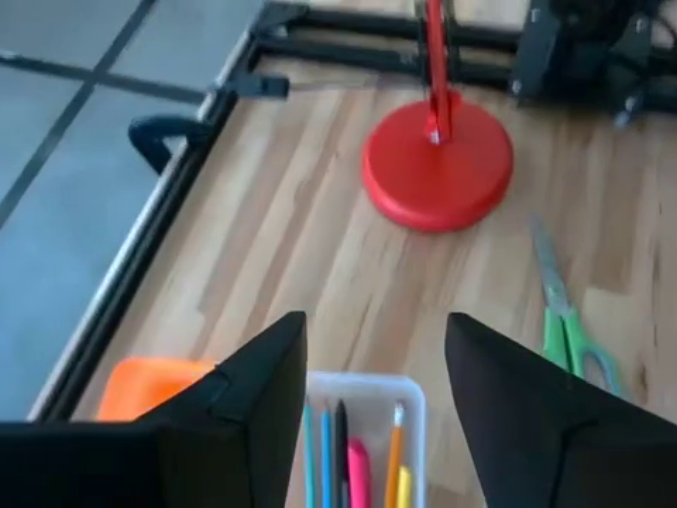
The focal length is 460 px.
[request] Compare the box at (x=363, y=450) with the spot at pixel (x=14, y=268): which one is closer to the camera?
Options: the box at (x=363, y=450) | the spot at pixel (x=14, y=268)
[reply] the box at (x=363, y=450)
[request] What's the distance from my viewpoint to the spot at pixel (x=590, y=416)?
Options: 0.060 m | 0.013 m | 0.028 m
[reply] 0.060 m
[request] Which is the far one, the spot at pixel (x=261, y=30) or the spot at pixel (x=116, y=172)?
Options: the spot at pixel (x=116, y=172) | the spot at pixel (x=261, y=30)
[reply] the spot at pixel (x=116, y=172)
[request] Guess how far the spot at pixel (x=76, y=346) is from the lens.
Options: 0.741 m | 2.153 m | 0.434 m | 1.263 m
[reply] 0.434 m
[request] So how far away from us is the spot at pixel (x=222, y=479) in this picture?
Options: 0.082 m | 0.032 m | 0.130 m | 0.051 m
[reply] 0.051 m
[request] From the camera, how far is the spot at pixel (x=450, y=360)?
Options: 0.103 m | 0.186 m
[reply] 0.103 m
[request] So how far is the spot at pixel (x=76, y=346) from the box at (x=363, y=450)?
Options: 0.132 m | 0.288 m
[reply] 0.288 m
